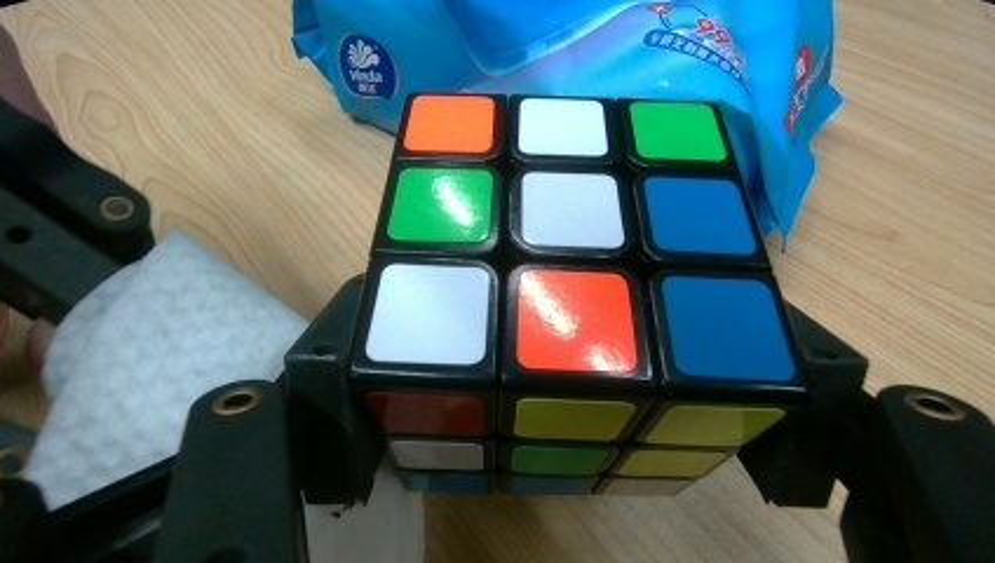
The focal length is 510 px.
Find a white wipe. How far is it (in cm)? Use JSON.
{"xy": [177, 329], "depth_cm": 7.7}
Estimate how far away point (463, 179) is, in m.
0.071
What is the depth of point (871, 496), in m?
0.060
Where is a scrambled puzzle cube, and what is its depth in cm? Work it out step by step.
Location: (576, 355)
Opposite edges: (364, 290), (779, 301)
Span in the image = sqrt((779 - 364)**2 + (301 - 290)**2) = 415 px
Actual span ~ 4.9 cm
Depth = focal length * actual span / span in the image = 510 * 4.9 / 415 = 6.0 cm
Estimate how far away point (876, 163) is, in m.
0.232
